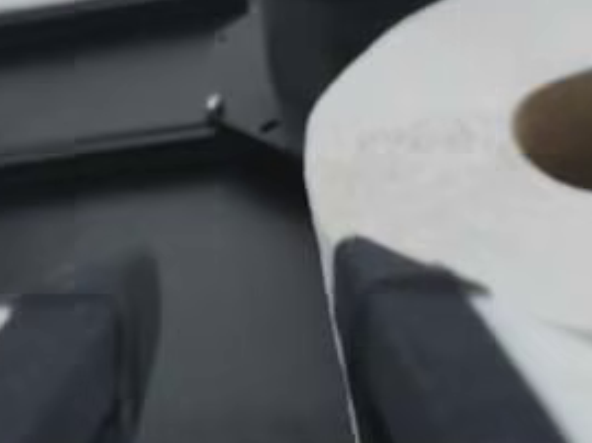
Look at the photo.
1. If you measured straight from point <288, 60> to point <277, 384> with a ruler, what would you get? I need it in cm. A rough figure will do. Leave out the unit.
23
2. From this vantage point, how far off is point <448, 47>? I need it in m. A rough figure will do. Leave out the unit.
0.32
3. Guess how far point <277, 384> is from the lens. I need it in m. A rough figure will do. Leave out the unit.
0.64
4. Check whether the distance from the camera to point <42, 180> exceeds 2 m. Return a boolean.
False
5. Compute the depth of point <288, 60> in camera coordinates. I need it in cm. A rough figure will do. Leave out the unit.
79
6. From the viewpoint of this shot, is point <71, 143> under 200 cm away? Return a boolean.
True
